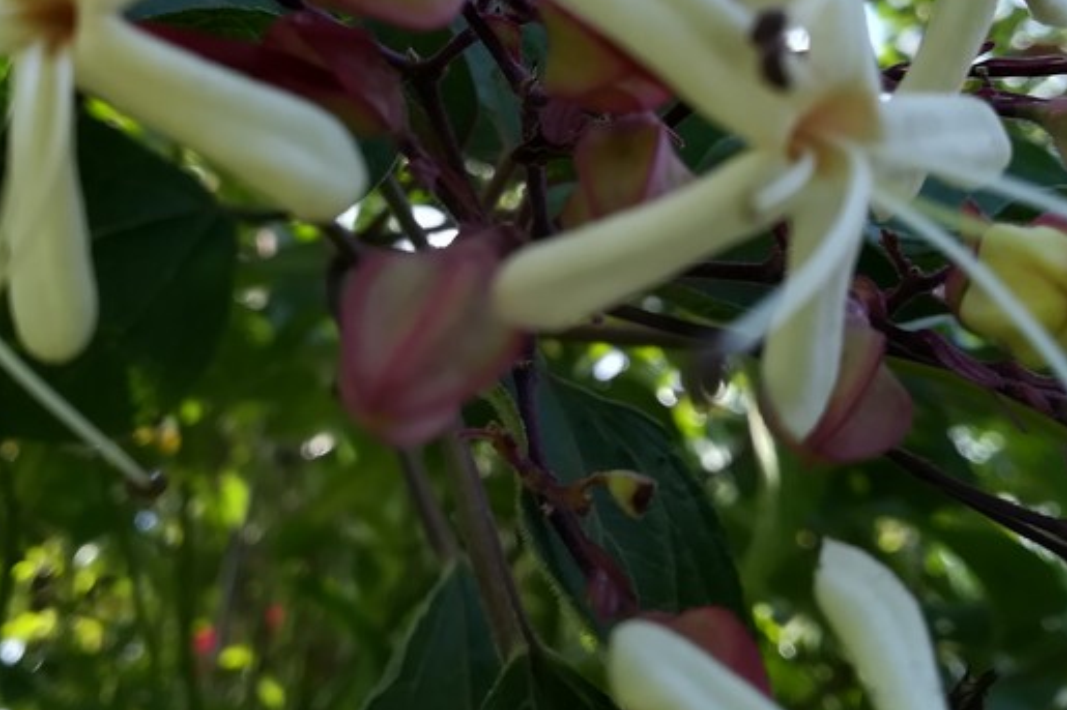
[request] the cream colored petal seen at <46, 214> how wide
[reply] Probably around 0.3 cm.
[request] Estimate how far from the lens the pink flower bud seen at <421, 338> is.
[reply] Roughly 10.0 cm from the viewpoint.
[request] Figure out the length of the cream colored petal seen at <46, 214>.
[reply] Roughly 1.3 cm at its longest.
[request] Estimate the camera's range to the long stamen seen at <1063, 377>.
[reply] 10.3 cm from the camera.
